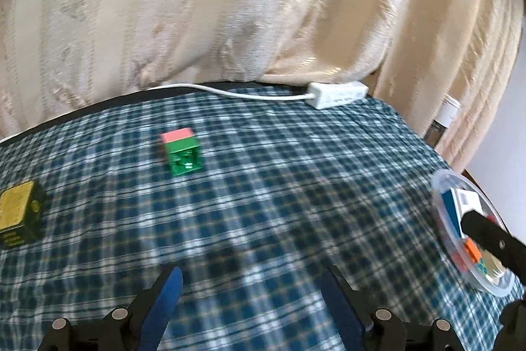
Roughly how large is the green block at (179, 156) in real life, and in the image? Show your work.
Real size ≈ 3.4 cm
Opposite edges: (167, 160), (199, 152)
Size in the image = √((199 - 167)² + (160 - 152)²) = 33 px
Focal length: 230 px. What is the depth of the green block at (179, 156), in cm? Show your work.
Depth = focal length × real size / size in the image = 230 × 3.4 / 33 = 23.7 cm
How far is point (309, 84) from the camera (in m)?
0.370
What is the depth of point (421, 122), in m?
0.482
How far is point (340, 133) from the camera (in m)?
0.333
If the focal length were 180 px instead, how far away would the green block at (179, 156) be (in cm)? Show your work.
Depth = focal length × real size / size in the image = 180 × 3.4 / 33 = 18.5 cm
